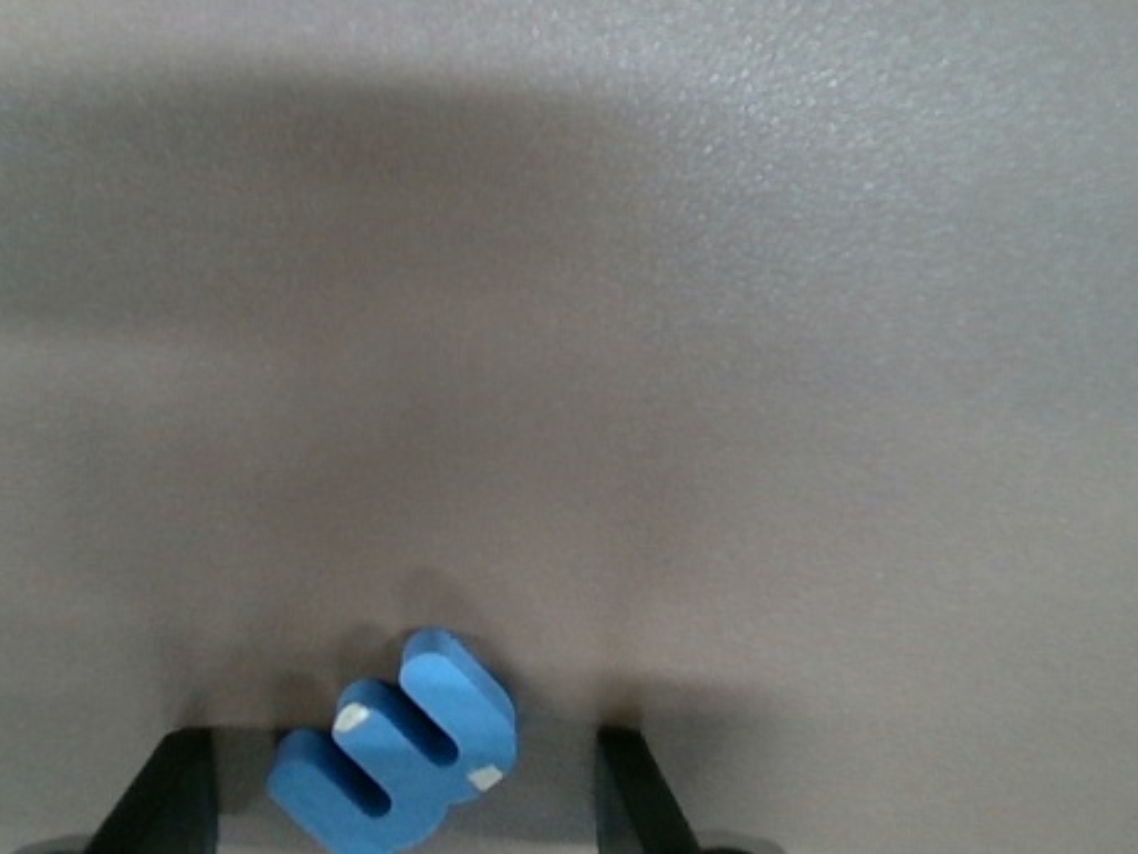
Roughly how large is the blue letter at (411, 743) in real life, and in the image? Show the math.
Real size ≈ 3.8 cm
Edges: (302, 829), (495, 678)
Size in pixels = √((495 - 302)² + (829 - 678)²) = 245 px
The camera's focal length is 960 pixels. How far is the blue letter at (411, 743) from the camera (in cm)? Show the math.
Depth = focal length · real size / size in pixels = 960 · 3.8 / 245 = 14.9 cm
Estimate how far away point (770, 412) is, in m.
0.132
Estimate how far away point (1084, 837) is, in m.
0.148
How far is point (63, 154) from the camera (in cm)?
12.6
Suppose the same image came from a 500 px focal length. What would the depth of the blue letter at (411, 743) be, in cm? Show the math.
Depth = focal length · real size / size in pixels = 500 · 3.8 / 245 = 7.8 cm
